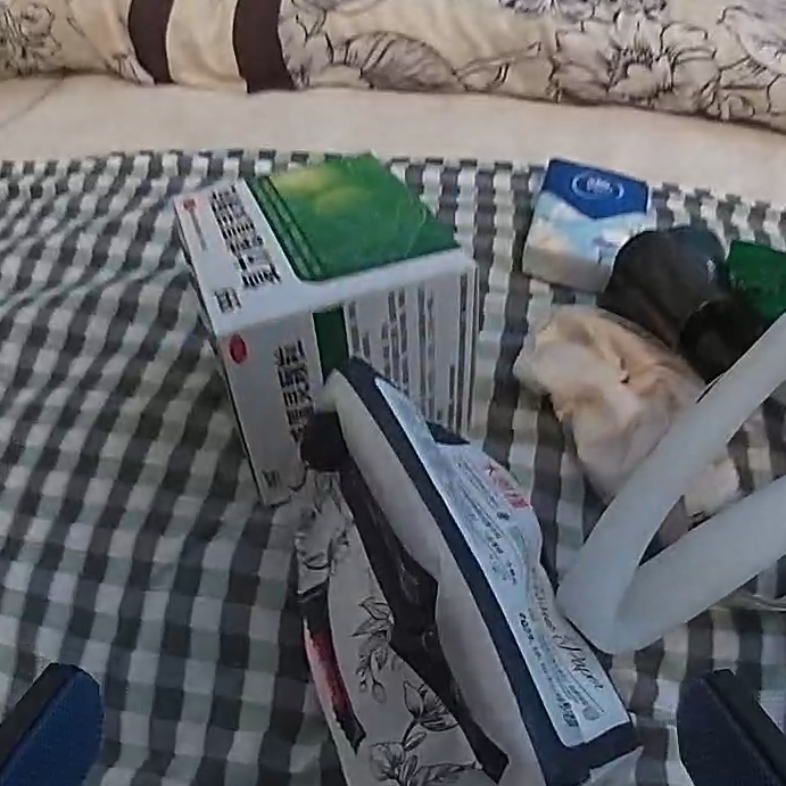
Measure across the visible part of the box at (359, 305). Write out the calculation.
Real size ≈ 7.5 cm
Opposite edges: (218, 352), (474, 269)
Apparent size = √((474 - 218)² + (352 - 269)²) = 269 px
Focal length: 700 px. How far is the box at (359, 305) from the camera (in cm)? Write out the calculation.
Depth = focal length · real size / apparent size = 700 · 7.5 / 269 = 19.5 cm
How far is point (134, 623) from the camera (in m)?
0.212
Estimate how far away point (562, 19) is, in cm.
37.1
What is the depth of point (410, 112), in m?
0.403
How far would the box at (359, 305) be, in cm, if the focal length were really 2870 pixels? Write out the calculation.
Depth = focal length · real size / apparent size = 2870 · 7.5 / 269 = 80.0 cm
